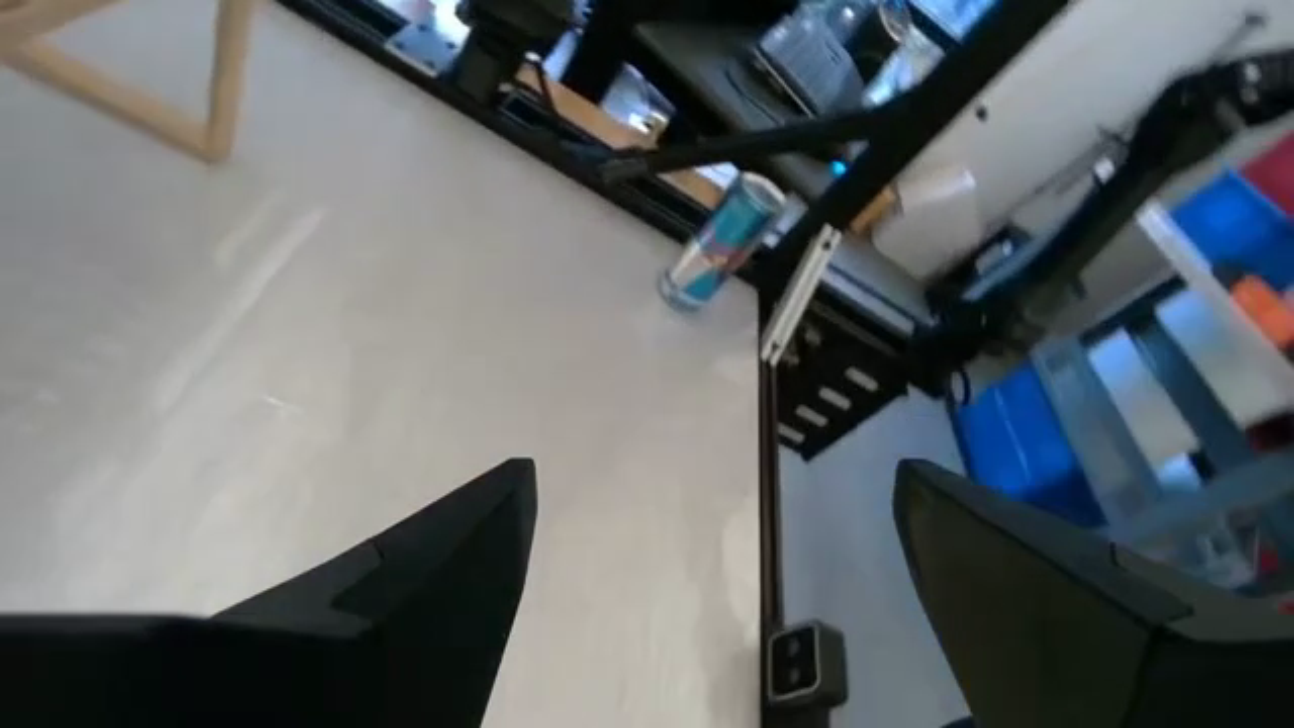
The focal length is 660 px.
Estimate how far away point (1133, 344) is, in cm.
250.8
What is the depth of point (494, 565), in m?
0.087
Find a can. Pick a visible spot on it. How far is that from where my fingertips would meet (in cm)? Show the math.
Where the fingertips would meet: at (713, 485), depth ≈ 11.0 cm
Can: at (720, 245), depth ≈ 58.2 cm
Ahead = object depth − fingertip depth = 58.2 − 11.0 = 47.2 cm
Right of the fingertips ≈ 5.0 cm
Down from the fingertips ≈ -13.0 cm
Straight-line distance = √(ahead² + right² + down²) = √(47.2² + 5.0² + (-13.0)²) = 49.2 cm
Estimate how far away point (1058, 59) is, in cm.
294.6
